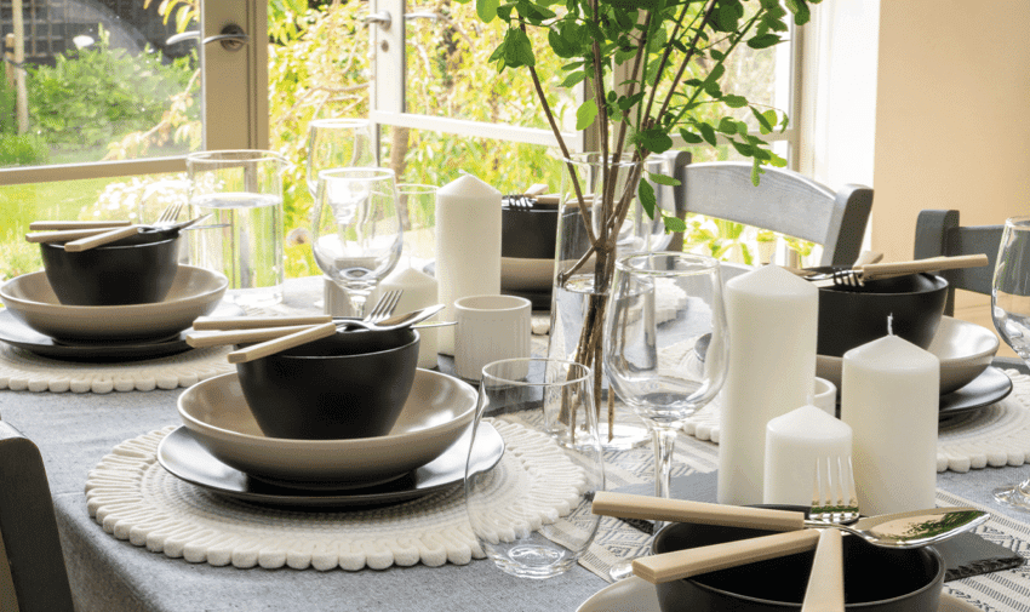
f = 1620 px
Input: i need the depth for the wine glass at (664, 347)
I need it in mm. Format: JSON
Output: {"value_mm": 1131}
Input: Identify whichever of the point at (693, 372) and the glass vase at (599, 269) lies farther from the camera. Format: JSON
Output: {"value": "glass vase at (599, 269)"}
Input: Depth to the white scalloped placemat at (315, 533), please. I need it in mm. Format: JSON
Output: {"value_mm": 1174}
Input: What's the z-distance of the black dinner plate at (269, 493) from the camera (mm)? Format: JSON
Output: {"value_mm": 1215}
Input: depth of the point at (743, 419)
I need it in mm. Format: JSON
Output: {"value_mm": 1236}
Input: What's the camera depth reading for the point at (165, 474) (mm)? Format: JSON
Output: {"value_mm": 1288}
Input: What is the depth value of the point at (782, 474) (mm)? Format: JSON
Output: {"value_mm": 1159}
